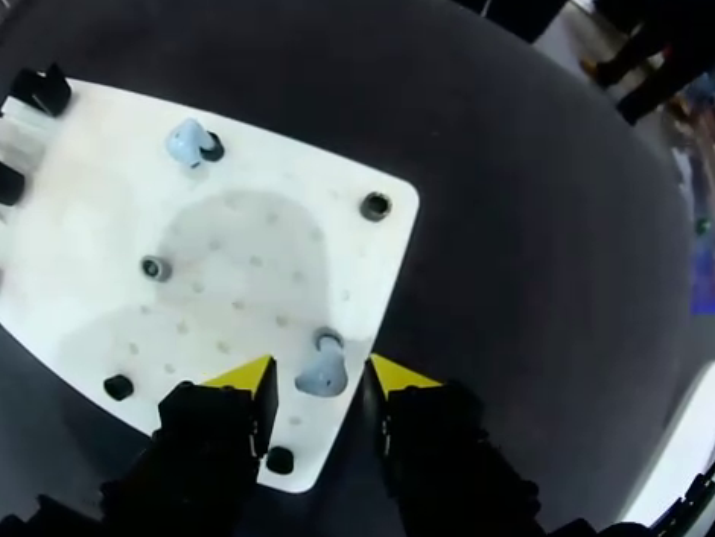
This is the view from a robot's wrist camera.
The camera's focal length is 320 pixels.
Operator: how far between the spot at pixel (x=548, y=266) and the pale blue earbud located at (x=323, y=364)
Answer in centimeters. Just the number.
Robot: 13.8
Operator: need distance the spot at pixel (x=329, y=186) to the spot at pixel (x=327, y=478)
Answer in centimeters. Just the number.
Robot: 13.9
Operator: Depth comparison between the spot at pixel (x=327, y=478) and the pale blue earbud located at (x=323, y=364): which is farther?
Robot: spot at pixel (x=327, y=478)
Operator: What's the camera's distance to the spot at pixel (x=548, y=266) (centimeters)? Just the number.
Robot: 16.3
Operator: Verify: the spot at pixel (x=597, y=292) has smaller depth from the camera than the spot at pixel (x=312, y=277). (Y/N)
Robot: N
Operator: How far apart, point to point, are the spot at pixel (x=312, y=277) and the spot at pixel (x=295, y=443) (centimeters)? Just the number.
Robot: 7.5
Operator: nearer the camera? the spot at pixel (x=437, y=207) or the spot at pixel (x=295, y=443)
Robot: spot at pixel (x=295, y=443)
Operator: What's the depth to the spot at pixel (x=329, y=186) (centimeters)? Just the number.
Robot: 13.9
